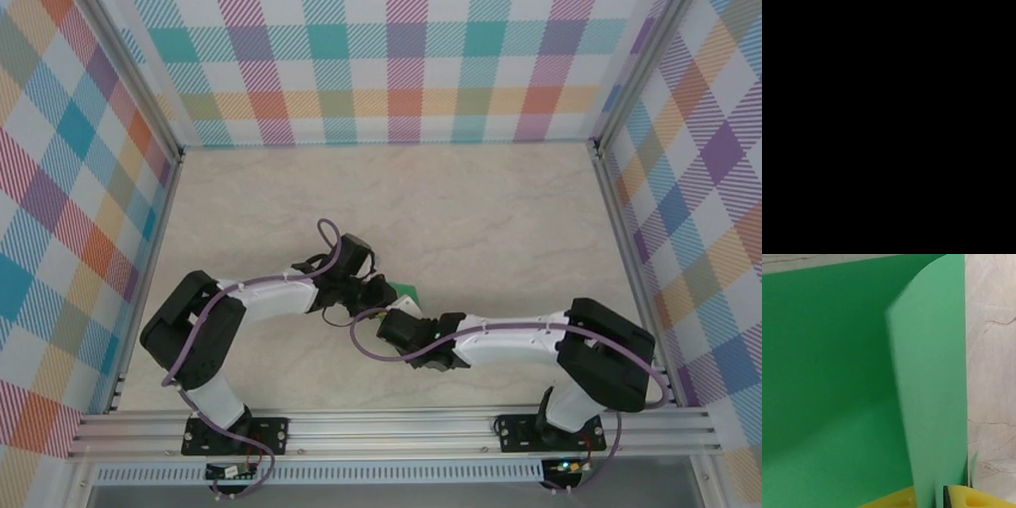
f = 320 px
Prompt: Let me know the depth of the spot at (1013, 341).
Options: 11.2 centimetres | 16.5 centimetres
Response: 16.5 centimetres

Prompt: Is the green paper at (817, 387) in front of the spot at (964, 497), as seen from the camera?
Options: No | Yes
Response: No

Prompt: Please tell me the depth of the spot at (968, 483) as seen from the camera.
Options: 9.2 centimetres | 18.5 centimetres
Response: 18.5 centimetres

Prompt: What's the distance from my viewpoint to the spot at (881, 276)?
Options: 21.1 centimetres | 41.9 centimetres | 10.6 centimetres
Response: 10.6 centimetres

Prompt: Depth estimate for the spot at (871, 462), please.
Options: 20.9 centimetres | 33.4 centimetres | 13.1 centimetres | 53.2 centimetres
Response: 13.1 centimetres

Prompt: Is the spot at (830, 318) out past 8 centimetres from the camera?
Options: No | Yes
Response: Yes

